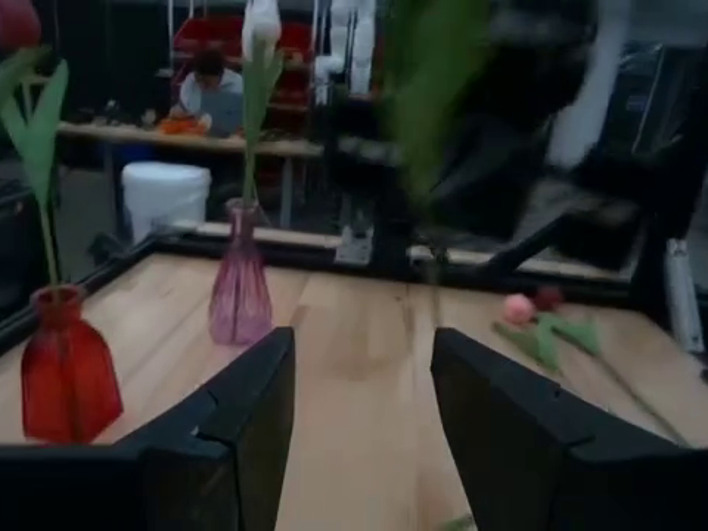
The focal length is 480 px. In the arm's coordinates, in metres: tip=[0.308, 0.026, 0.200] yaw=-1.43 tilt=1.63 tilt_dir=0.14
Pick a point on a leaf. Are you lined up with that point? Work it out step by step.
Leaf: pixel (44, 123)
Going straight down, the gripper lands: below the image
Gap right in the image ≈ -0.215 m
Gap up in the image ≈ 0.253 m
Image right, in the arm's axes = (cos(yaw), sin(yaw)) = (cos(-1.43), sin(-1.43)) = (0.140, -0.990)
Image up, in the arm's axes = (-sin(yaw), cos(yaw)) = (0.990, 0.140)
Move = gap right × image right + gap up × image up = -0.215 × (0.140, -0.990) + 0.253 × (0.990, 0.140) = (0.220, 0.248) m
Goal = tip + move = (0.308, 0.026) + (0.220, 0.248) = (0.528, 0.274) m
Length of the move = √(0.220² + 0.248²) = 0.332 m
Lined up (within 0.02 m)? 0.332 ≥ 0.02, so no
